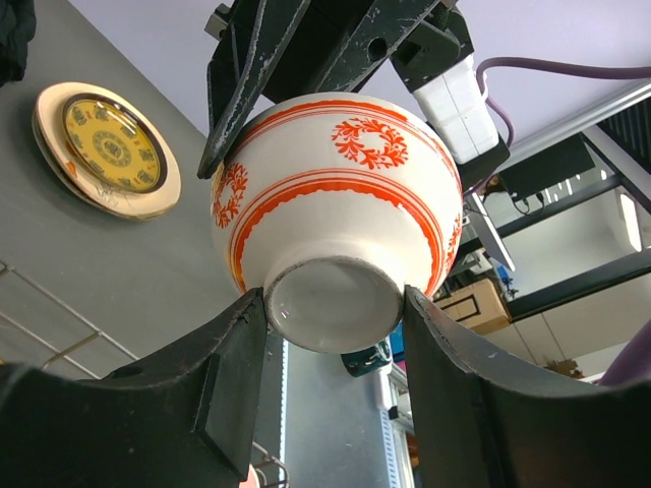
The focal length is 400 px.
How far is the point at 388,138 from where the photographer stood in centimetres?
14.3

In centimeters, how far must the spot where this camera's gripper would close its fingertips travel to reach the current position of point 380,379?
90.5

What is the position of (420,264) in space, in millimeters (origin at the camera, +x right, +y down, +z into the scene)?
(33, 7, 145)

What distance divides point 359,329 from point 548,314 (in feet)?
14.935

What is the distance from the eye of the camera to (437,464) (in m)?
0.093

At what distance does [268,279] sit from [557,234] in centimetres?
492.1

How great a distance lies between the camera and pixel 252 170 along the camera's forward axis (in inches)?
5.70

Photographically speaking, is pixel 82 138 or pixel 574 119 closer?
pixel 82 138

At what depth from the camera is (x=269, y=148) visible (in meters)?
0.145

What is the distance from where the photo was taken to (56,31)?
574 millimetres

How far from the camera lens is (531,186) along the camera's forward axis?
1043 mm

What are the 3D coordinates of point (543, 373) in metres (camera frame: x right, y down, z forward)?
(0.037, 0.023, 0.069)

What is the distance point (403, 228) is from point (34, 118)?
0.507 meters

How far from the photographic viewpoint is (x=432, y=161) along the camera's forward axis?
14.9 cm

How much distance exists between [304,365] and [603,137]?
15.475 feet

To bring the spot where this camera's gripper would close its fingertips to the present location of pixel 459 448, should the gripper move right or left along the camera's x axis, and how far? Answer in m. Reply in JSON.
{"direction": "right", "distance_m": 0.024}

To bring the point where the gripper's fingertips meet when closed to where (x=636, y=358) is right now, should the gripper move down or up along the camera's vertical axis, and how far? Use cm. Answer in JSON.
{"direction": "down", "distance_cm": 5.6}

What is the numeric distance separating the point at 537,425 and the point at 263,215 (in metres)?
0.106

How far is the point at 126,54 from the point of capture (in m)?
0.702

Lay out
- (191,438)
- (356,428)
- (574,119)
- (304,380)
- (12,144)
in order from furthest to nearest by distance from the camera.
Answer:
1. (574,119)
2. (356,428)
3. (304,380)
4. (12,144)
5. (191,438)

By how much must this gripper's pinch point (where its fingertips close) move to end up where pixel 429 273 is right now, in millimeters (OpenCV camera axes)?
(36, -8, 1)

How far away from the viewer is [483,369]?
0.072 metres

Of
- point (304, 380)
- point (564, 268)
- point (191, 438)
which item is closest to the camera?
point (191, 438)

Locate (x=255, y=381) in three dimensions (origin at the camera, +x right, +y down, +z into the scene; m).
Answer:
(-0.024, 0.044, 0.127)

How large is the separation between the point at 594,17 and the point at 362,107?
82.2 cm

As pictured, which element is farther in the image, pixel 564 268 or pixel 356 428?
pixel 564 268

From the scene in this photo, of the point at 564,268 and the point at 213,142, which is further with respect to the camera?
the point at 564,268
